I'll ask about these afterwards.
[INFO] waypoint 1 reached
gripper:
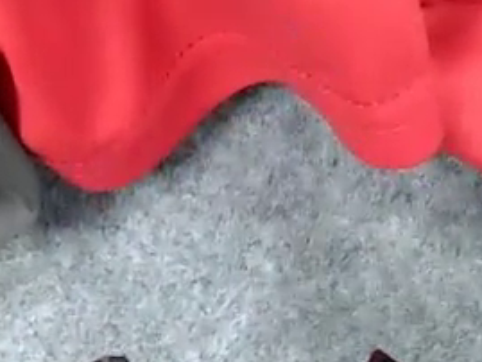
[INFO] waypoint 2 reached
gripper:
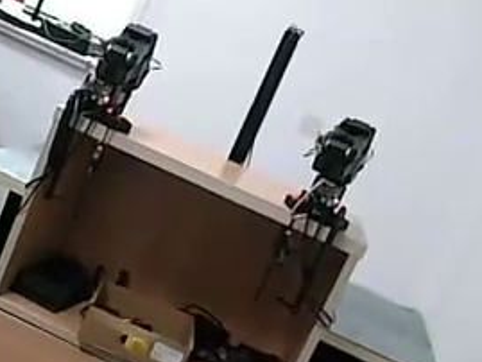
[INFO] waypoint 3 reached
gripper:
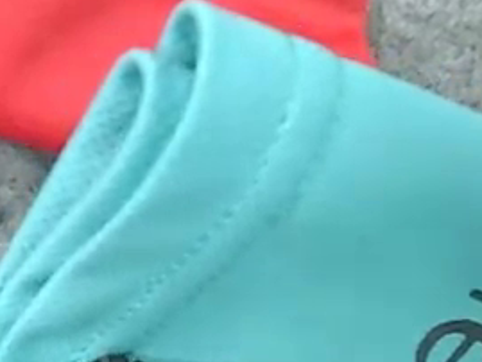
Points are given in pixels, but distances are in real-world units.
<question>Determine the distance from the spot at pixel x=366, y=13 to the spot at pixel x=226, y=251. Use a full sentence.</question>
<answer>Taking depth into account, the spot at pixel x=366, y=13 and the spot at pixel x=226, y=251 are 42 millimetres apart.</answer>
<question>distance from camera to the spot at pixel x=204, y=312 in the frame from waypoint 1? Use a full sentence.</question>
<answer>From where the picture was taken, the spot at pixel x=204, y=312 in the frame from waypoint 1 is about 199 millimetres away.</answer>
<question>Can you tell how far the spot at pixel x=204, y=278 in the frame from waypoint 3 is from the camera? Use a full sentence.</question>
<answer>The camera sees the spot at pixel x=204, y=278 in the frame from waypoint 3 at a depth of 123 millimetres.</answer>
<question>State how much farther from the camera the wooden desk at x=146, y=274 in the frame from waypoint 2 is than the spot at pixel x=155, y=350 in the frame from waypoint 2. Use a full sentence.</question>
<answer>The extra depth of the wooden desk at x=146, y=274 in the frame from waypoint 2 over the spot at pixel x=155, y=350 in the frame from waypoint 2 is 243 millimetres.</answer>
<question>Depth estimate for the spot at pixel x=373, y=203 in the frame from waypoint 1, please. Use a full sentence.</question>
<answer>Along the camera's viewing axis, the spot at pixel x=373, y=203 in the frame from waypoint 1 is 201 millimetres out.</answer>
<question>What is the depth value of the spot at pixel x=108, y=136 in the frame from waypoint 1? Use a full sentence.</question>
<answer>Seen from the camera, the spot at pixel x=108, y=136 in the frame from waypoint 1 lies at a depth of 159 millimetres.</answer>
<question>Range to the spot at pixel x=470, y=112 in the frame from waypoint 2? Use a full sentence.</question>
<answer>The distance between the lens and the spot at pixel x=470, y=112 in the frame from waypoint 2 is 1834 millimetres.</answer>
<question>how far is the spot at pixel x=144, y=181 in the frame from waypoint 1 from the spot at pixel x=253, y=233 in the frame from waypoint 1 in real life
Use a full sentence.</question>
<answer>The 3D distance between the spot at pixel x=253, y=233 in the frame from waypoint 1 and the spot at pixel x=144, y=181 in the frame from waypoint 1 comes to 29 millimetres.</answer>
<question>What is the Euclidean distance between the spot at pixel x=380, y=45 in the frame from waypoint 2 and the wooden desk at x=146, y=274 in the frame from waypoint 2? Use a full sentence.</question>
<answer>The segment joining the spot at pixel x=380, y=45 in the frame from waypoint 2 and the wooden desk at x=146, y=274 in the frame from waypoint 2 has a length of 750 millimetres.</answer>
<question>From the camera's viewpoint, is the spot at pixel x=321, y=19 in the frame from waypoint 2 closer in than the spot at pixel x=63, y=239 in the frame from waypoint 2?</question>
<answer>No</answer>
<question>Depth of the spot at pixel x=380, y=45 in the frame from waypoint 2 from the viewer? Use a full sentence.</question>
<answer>The spot at pixel x=380, y=45 in the frame from waypoint 2 lies at roughly 1895 millimetres from the camera.</answer>
